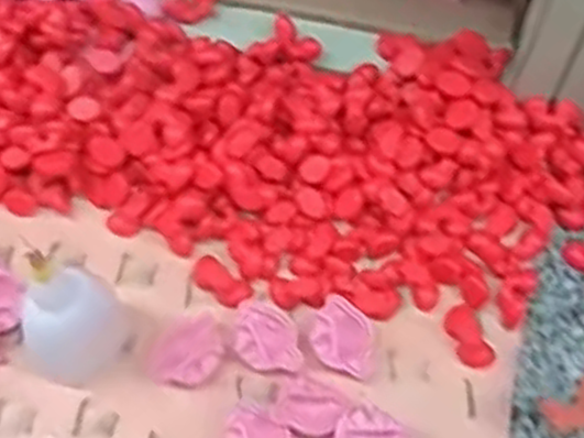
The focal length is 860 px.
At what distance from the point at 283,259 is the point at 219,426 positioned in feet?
0.287

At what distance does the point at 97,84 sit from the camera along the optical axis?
45.1 centimetres

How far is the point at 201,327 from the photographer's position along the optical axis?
1.310 ft

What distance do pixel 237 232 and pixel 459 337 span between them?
0.386 feet

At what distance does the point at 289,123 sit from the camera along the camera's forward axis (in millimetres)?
436

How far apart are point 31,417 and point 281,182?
0.534ft

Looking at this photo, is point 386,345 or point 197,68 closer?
point 386,345

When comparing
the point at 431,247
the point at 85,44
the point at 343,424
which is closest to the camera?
the point at 343,424

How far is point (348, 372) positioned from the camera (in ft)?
1.277

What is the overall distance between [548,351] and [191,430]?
17.4 centimetres

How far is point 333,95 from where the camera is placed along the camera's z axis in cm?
43.9

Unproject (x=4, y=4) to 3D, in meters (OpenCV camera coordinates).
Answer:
(-0.155, -0.115, 0.460)

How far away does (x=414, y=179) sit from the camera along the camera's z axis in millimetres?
429

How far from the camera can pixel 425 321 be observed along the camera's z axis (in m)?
0.409

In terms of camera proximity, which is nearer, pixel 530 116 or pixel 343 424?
pixel 343 424

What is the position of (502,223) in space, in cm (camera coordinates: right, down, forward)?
(10.4, 0.2, 42.4)

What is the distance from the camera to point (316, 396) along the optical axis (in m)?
0.382

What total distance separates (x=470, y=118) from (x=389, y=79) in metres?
0.048

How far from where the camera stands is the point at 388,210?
41.9 cm

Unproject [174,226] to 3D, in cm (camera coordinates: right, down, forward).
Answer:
(-5.7, 0.3, 41.2)

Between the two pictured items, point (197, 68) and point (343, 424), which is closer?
point (343, 424)

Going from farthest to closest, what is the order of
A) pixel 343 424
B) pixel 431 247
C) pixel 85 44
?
pixel 85 44 > pixel 431 247 > pixel 343 424
